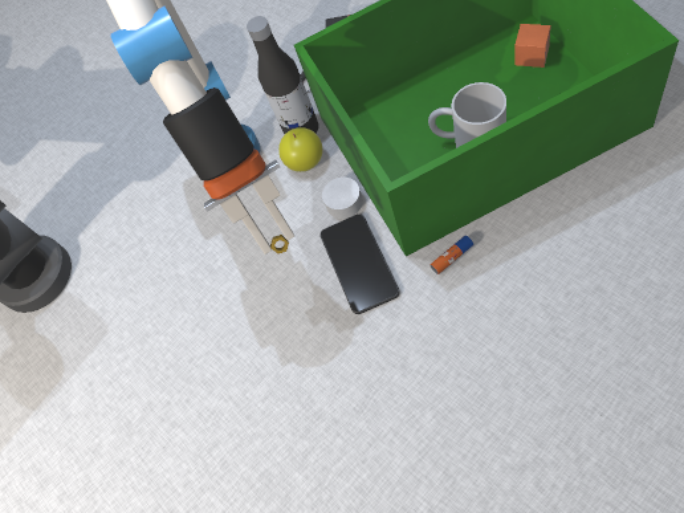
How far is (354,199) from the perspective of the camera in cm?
98.1

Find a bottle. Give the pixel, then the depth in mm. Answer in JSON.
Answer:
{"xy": [281, 80], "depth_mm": 962}

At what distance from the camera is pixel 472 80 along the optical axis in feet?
3.501

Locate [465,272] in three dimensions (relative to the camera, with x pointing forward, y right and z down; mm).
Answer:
(921, 169, 21)

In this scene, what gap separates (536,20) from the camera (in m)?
1.096

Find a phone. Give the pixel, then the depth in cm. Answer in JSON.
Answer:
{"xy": [359, 264], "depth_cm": 95.2}

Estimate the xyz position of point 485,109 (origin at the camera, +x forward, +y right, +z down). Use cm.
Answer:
(98.6, 21.2, -21.7)

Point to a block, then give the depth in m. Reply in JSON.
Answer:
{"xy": [532, 45], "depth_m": 1.016}

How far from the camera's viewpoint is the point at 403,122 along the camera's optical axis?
1.058 metres

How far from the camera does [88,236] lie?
42.98 inches

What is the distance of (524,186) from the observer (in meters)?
0.937

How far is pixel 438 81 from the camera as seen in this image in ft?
3.546

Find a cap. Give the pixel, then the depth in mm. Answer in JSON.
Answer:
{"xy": [342, 198], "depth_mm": 987}

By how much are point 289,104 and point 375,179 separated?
24.0 centimetres

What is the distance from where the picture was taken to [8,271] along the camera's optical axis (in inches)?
38.12

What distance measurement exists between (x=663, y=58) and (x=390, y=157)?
39.1cm
